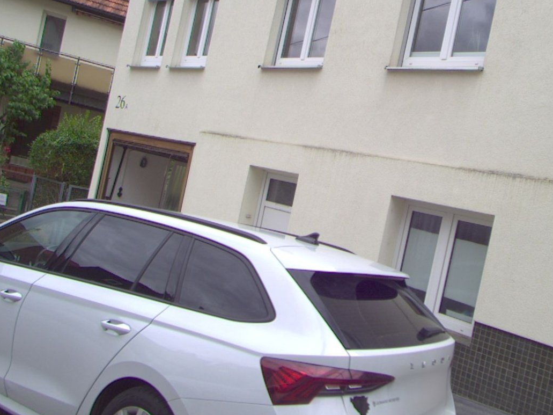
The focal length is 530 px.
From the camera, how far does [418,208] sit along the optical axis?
600 centimetres

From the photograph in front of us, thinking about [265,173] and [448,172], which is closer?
[448,172]

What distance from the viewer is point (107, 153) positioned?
10.9 metres

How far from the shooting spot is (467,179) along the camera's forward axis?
5258 millimetres

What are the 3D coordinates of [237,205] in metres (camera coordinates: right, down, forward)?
(-0.53, -0.02, 7.80)

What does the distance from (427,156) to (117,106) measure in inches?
280

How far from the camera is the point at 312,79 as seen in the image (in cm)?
709

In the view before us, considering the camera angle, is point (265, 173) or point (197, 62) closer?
point (265, 173)

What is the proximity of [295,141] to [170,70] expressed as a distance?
354 centimetres

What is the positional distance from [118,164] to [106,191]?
0.58 metres

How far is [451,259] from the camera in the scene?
559cm

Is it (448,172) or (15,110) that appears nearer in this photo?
(448,172)

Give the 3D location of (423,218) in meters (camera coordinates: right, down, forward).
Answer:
(1.67, 0.12, 5.84)

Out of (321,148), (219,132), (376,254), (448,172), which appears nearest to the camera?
(448,172)

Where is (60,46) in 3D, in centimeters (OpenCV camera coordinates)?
(-744, -542, 1989)

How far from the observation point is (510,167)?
501 centimetres

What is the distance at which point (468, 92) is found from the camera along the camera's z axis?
543 centimetres

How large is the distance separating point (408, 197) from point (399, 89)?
1.23m

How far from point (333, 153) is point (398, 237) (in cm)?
133

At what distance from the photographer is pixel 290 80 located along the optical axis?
7.41 meters

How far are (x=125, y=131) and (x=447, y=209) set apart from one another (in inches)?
270

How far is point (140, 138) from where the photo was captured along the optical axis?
33.3ft

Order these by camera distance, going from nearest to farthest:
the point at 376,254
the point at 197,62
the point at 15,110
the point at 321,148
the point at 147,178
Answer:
the point at 376,254
the point at 321,148
the point at 197,62
the point at 147,178
the point at 15,110
